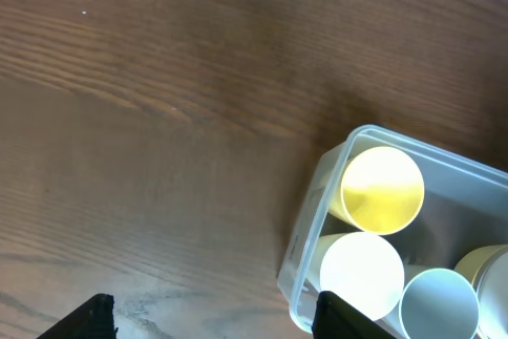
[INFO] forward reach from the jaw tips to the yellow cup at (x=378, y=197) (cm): 21.7
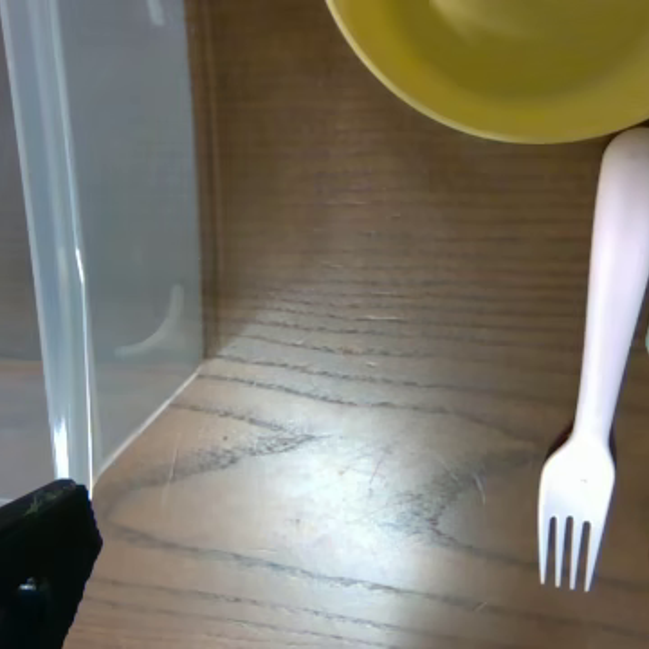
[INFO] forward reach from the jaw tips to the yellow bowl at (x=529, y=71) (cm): 12.8
